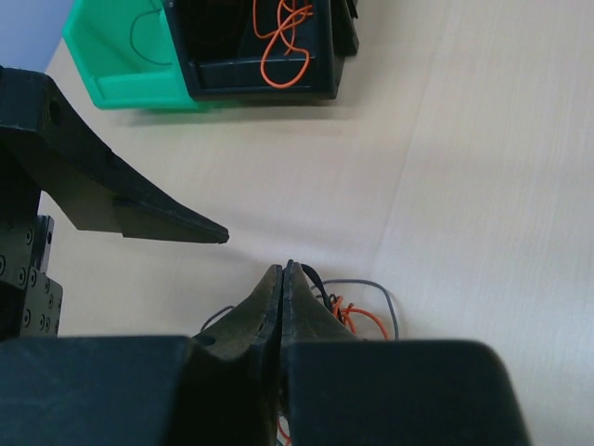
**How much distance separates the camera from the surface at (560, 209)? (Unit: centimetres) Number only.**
18.8

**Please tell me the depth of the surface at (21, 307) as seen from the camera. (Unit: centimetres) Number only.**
13.2

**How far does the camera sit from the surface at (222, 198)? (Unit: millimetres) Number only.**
288

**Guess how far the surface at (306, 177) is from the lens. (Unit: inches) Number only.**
10.2

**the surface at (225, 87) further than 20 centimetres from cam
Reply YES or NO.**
YES.

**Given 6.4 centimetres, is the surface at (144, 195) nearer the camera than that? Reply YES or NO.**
NO.

